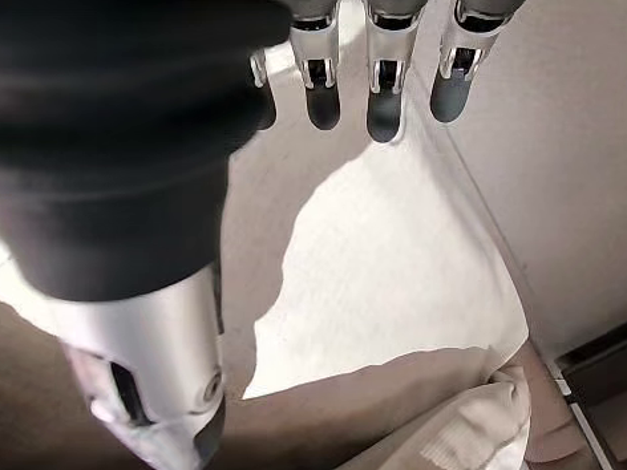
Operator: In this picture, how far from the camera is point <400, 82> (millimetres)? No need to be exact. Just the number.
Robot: 176
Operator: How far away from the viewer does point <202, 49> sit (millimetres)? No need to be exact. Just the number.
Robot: 67
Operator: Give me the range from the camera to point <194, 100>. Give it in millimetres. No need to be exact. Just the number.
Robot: 72
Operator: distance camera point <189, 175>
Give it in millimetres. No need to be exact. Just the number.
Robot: 77
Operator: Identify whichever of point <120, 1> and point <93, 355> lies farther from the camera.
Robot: point <93, 355>
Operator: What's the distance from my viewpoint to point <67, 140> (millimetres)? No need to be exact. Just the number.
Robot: 64
